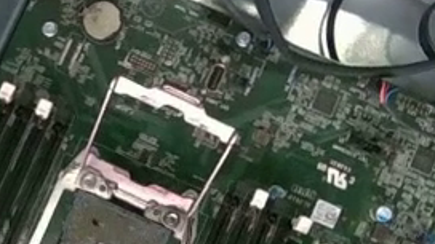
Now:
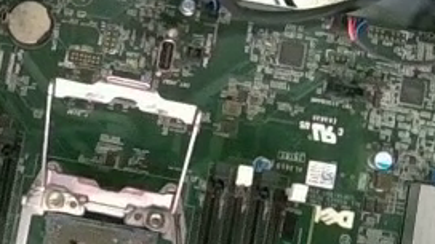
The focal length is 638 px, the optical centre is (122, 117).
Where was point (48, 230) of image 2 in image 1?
[75, 206]
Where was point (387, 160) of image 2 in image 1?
[387, 214]
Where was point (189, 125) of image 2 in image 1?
[223, 143]
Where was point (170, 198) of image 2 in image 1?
[189, 203]
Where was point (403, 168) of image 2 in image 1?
[400, 225]
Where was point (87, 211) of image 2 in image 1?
[113, 196]
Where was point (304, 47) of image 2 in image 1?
[337, 98]
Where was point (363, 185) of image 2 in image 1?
[361, 232]
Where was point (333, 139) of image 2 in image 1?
[343, 185]
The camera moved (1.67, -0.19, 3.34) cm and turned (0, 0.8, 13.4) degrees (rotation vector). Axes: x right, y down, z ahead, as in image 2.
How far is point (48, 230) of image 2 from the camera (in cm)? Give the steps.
Match in image 1: (75, 206)
Lens distortion: small
With the camera's turn undone = (75, 206) rotated by (0, -0.8, -13.4) degrees = (88, 216)
Parallax in x = 88 − 48 = 40 px
Pixels from centre = 88 − 122 = -34 px
Depth = (focal length × move right − pixels from centre × move ahead) / parallax = (638 × 1.67 − (-34) × 3.34) / 40 = (1065.46 − (-113.56)) / 40 = 1179.02 / 40 = 29.5 cm
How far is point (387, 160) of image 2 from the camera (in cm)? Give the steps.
Match in image 1: (387, 214)
Lens distortion: small
With the camera's turn undone = (387, 214) rotated by (0, -0.8, -13.4) degrees = (392, 151)
Parallax in y = 151 − 160 = -9 px, too small to triangulate
Depth by eye ≈ 28.6 cm
